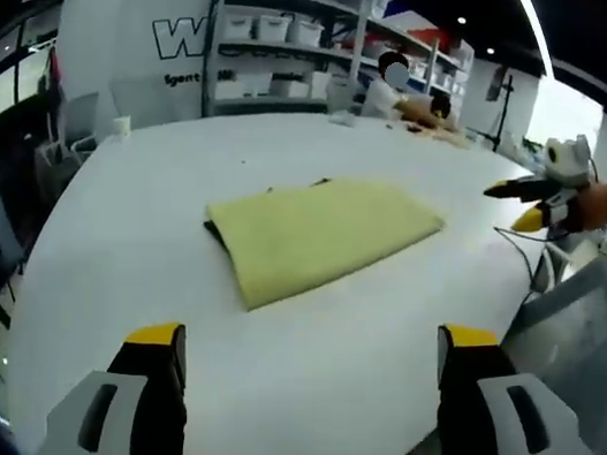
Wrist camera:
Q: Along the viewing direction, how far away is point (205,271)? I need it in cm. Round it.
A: Around 27 cm.
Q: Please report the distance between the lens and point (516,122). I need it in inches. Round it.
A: 128 in, roughly.
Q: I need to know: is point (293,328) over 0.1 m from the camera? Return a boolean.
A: True
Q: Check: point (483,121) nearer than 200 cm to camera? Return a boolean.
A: False
